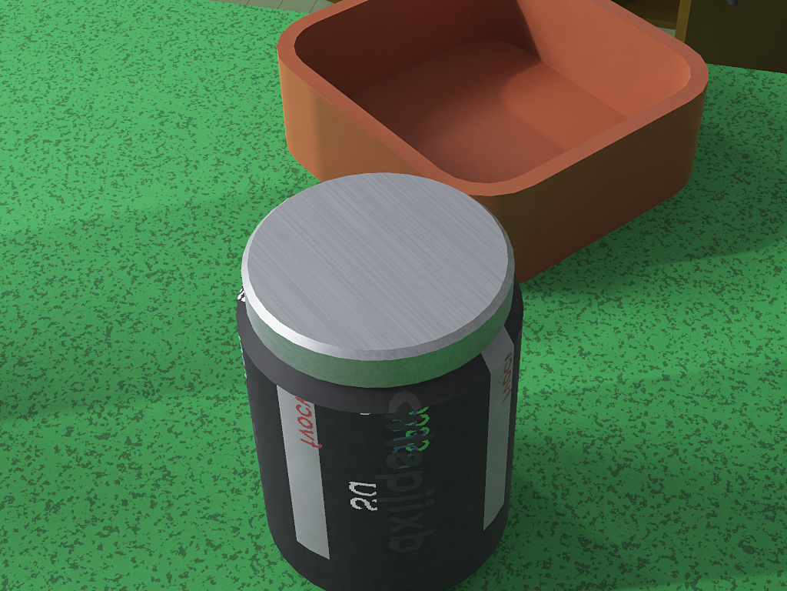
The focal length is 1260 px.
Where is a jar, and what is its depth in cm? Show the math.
Location: (382, 380)
Opposite edges: (246, 381), (518, 381)
Size in pixels = 518 - 246 = 272 px
True size ≈ 8.2 cm
Distance = focal length × true size / size in pixels = 1260 × 8.2 / 272 = 38.0 cm
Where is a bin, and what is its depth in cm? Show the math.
Location: (499, 108)
Opposite edges: (287, 141), (696, 141)
Size in pixels = 696 - 287 = 409 px
True size ≈ 18.7 cm
Distance = focal length × true size / size in pixels = 1260 × 18.7 / 409 = 57.6 cm
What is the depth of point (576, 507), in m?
0.45
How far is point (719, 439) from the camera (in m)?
0.47
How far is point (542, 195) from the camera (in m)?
0.51
